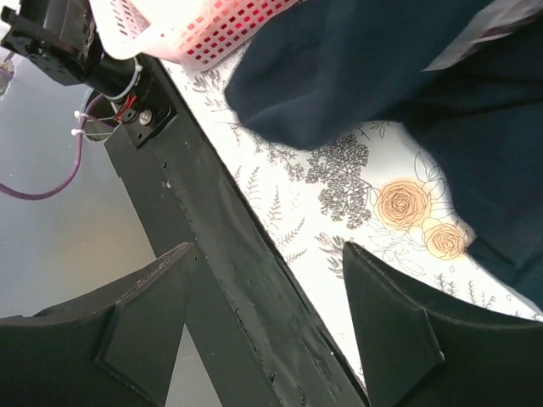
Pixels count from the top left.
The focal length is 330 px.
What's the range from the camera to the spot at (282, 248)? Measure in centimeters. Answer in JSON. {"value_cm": 30.3}
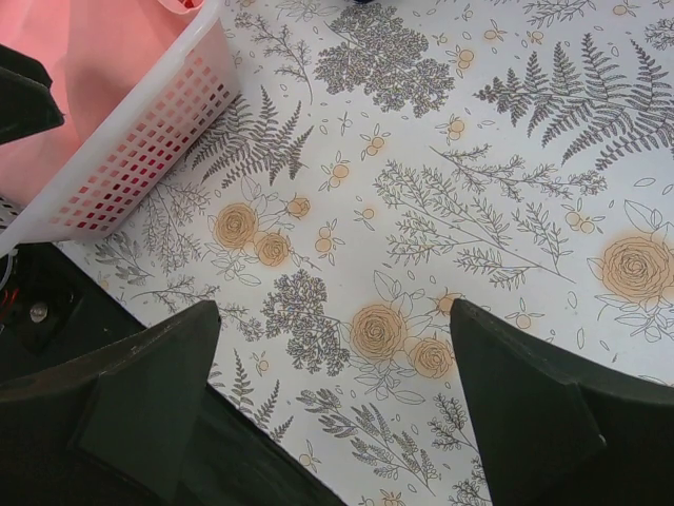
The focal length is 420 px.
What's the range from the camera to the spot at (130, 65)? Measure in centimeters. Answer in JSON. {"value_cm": 28.3}
